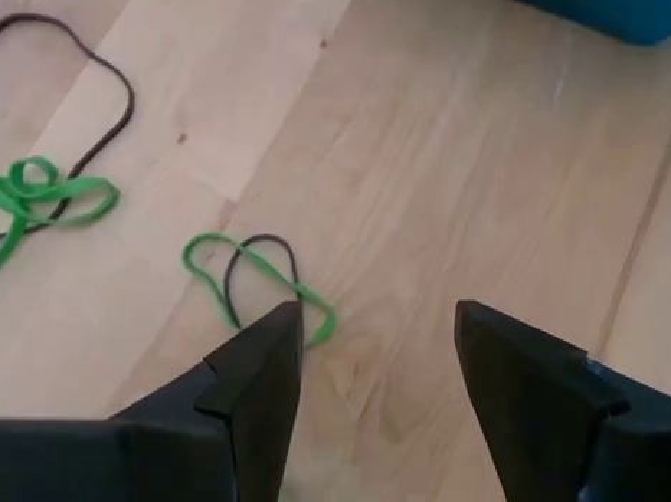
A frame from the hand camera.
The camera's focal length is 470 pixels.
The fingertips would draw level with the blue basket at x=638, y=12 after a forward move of 16.3 centimeters.
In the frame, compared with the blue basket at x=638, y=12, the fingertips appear lower.
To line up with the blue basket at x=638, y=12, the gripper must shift right.
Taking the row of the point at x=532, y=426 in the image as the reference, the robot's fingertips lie above it.
